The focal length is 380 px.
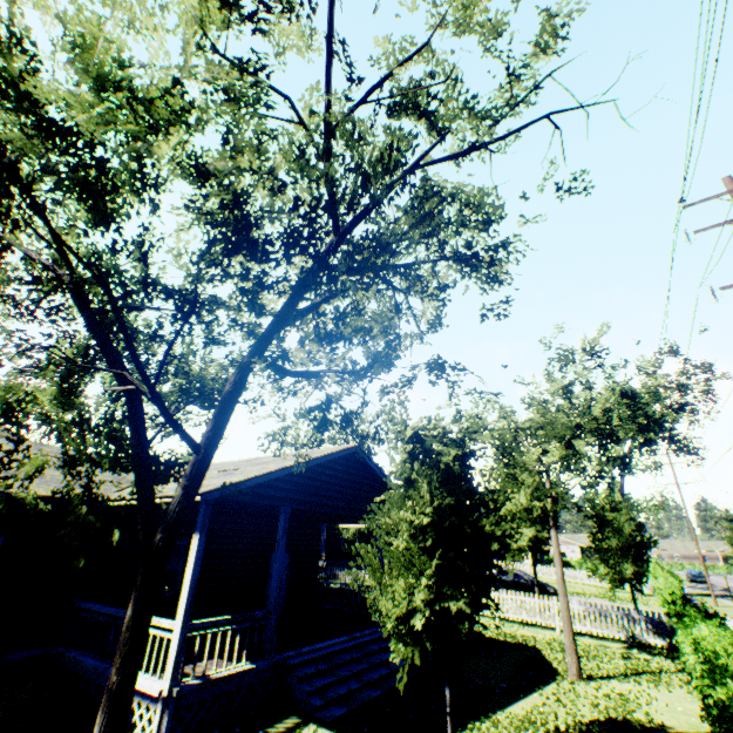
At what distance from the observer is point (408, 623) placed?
6.95m

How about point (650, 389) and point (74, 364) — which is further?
point (650, 389)

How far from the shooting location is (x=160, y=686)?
7.17 m

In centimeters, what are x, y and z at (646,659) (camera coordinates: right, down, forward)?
(1046, 1093, 1402)

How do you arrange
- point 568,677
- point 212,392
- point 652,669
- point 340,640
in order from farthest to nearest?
point 212,392, point 652,669, point 568,677, point 340,640

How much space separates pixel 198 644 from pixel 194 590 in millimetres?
1069

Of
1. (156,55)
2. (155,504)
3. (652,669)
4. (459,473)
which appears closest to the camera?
(156,55)

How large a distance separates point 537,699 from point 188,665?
897cm

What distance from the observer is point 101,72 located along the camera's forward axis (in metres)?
1.96

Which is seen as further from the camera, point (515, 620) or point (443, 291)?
point (515, 620)

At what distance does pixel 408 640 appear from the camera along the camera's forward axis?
674 cm

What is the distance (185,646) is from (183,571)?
5.75 meters

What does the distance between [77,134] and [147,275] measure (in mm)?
2591

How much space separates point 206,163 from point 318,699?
35.5 ft

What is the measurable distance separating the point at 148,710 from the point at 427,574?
682cm

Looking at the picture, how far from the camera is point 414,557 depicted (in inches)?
282

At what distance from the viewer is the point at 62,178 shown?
2.06 m

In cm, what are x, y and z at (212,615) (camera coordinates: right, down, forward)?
(-534, 865, 1316)

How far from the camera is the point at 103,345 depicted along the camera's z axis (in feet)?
12.8

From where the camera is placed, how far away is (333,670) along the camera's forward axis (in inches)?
396

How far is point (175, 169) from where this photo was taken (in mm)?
3263

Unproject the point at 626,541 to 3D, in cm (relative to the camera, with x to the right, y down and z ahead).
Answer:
(1261, 846, 1816)

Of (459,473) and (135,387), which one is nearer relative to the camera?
(135,387)
